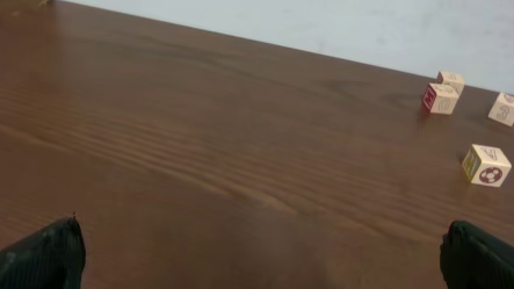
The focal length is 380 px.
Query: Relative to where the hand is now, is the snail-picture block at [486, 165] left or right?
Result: right
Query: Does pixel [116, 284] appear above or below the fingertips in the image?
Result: below
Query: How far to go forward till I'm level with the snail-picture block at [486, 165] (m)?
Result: 0.238
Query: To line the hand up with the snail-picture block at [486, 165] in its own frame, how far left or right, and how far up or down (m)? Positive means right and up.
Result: [0.222, -0.144]
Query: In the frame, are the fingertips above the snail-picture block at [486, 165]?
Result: no
